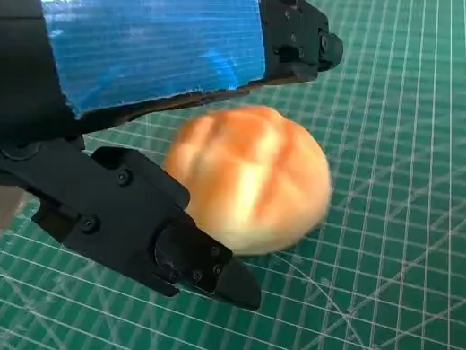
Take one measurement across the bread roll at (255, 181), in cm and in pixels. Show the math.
True size ≈ 6.9 cm
Edges: (218, 110), (289, 246)
Size in the image = √((289 − 218)² + (246 − 110)²) = 153 px
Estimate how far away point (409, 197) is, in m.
0.18
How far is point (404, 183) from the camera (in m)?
0.18
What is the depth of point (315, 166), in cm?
15.2
